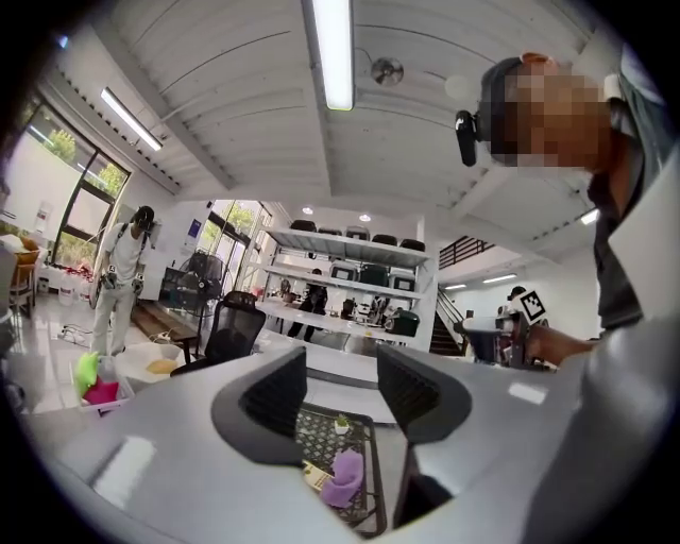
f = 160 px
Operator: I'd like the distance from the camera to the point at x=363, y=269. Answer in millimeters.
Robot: 1678mm.
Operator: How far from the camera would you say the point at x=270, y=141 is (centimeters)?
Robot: 154.9cm.
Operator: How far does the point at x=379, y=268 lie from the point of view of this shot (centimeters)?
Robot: 167.5cm.
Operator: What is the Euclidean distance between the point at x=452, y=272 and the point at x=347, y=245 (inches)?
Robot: 192.1in.
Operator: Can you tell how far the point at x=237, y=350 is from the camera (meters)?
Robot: 1.151m.
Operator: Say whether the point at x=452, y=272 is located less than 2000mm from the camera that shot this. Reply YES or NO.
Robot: NO.
